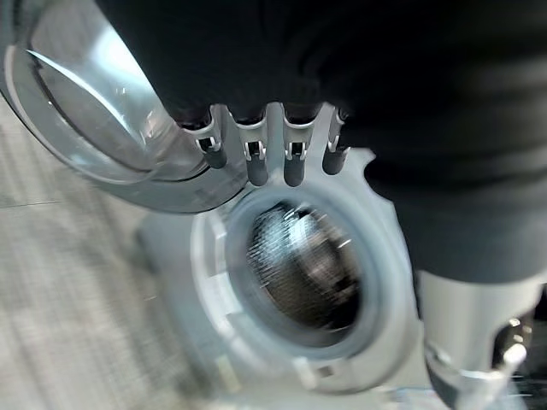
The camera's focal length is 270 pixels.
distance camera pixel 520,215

around 6.4 centimeters

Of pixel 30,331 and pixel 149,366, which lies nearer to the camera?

pixel 30,331

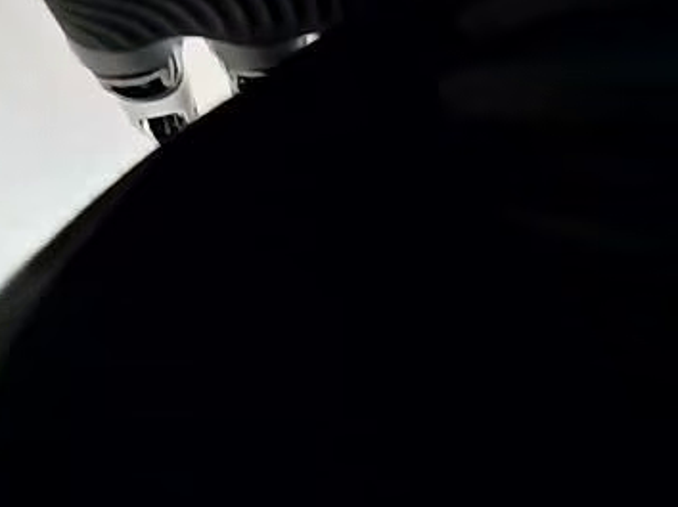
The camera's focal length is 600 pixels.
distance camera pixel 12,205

around 67.1 centimeters

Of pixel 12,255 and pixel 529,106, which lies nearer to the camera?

pixel 529,106

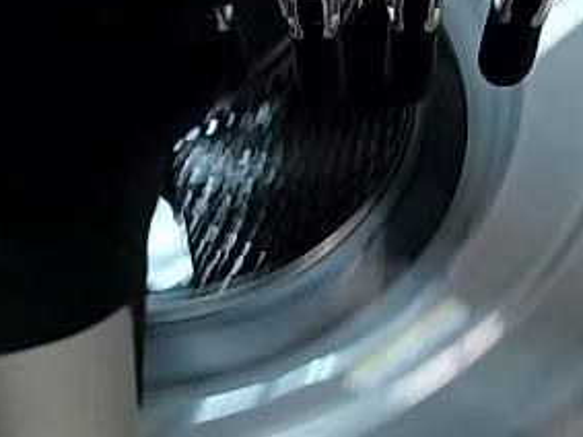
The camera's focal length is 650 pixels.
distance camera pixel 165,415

around 39.9 centimeters

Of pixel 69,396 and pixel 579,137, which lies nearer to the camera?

pixel 69,396

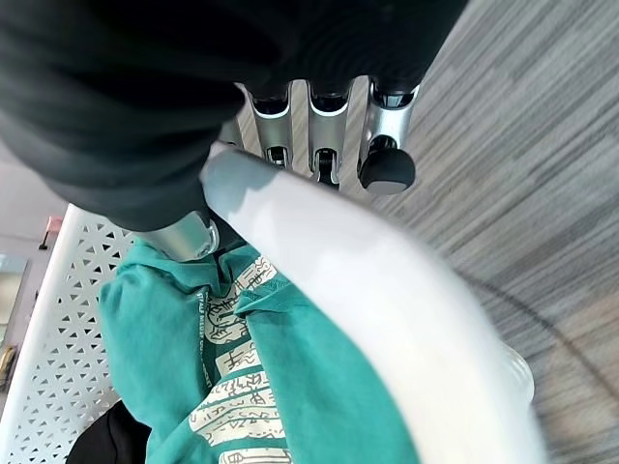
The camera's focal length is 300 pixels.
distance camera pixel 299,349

around 13.6 centimeters

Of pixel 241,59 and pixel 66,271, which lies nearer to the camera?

pixel 241,59

